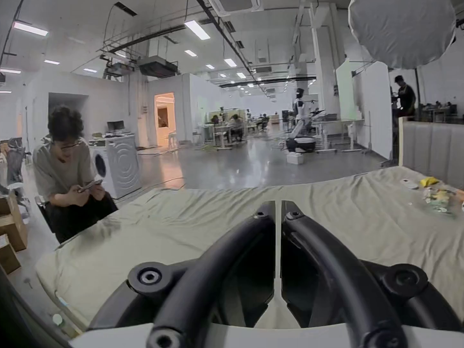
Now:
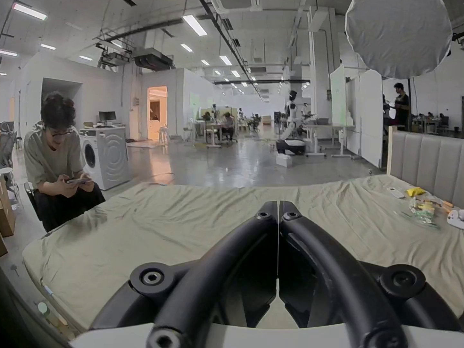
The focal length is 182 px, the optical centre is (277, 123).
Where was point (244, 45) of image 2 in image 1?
[248, 46]
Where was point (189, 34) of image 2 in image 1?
[192, 40]
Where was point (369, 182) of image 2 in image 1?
[382, 174]
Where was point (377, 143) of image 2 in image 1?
[387, 135]
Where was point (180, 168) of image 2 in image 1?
[191, 172]
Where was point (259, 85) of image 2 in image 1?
[265, 85]
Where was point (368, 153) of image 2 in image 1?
[378, 146]
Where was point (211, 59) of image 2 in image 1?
[216, 62]
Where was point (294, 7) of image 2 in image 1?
[295, 5]
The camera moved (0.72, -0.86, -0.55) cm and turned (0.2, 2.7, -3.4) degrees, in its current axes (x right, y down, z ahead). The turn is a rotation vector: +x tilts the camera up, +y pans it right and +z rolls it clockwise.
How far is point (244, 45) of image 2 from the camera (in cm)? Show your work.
In image 1: (248, 46)
Lens distortion: too large to triangulate
Estimated depth ≈ 894.2 cm
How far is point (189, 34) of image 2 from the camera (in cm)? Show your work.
In image 1: (192, 40)
Lens distortion: too large to triangulate
Estimated depth ≈ 695.6 cm
